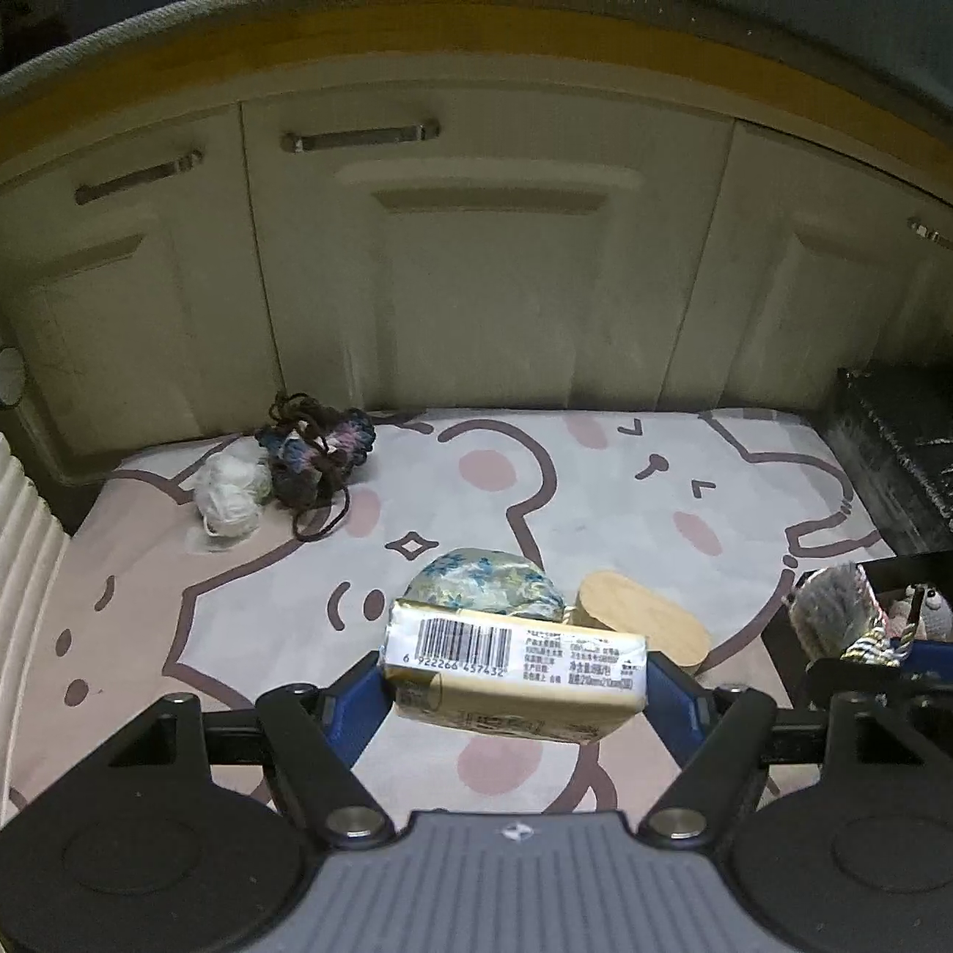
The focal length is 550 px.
(1) Toward the cream cabinet doors at (489,279): does the barcode label at (511,675) go closer to the camera or farther from the camera?
Solution: farther
(2) Is the barcode label at (511,675) found to the left or right of the white yarn ball at (229,492) in this wrist-cam image?
Solution: right
(3) camera-relative depth of the barcode label at (511,675) versus the blue-green brocade pouch at (485,587): closer or farther?
Solution: closer
(4) In the photo, does the white yarn ball at (229,492) lie right or left of the blue-green brocade pouch at (485,587)?
Solution: left
(5) how far and which way, in camera directions (left/right, up/down, forward/back), is the white yarn ball at (229,492) from the cream cabinet doors at (489,279)?
Solution: left 18.7 cm / down 16.7 cm / back 3.4 cm
